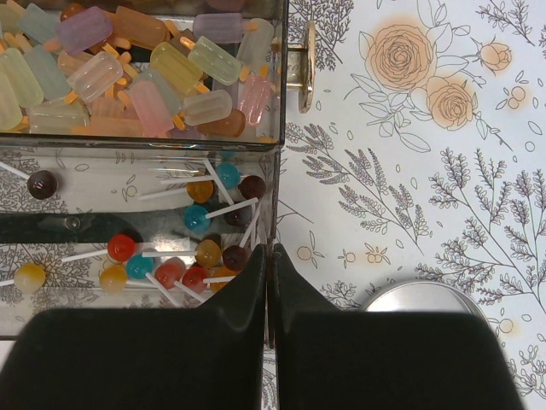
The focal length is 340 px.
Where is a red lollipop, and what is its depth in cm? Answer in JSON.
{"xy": [120, 245], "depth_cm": 18.3}
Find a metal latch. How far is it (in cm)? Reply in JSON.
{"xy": [300, 80], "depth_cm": 16.9}
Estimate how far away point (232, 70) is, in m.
0.175
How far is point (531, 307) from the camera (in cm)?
20.5
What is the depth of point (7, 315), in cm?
19.0
